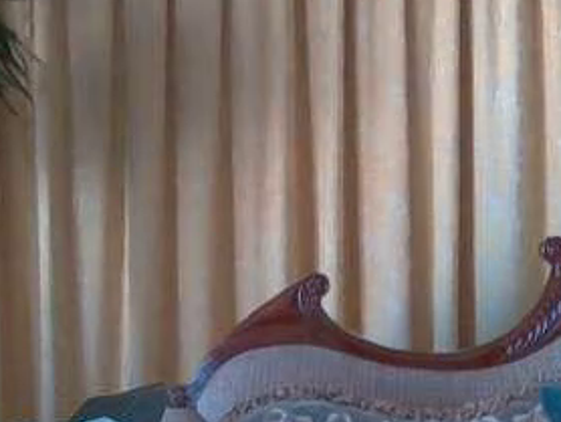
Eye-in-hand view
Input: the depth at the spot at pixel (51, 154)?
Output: around 2.45 m
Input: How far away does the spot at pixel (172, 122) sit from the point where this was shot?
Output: around 2.42 m
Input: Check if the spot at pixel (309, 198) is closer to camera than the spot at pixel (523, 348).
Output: no
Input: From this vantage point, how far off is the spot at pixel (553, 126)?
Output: around 2.30 m
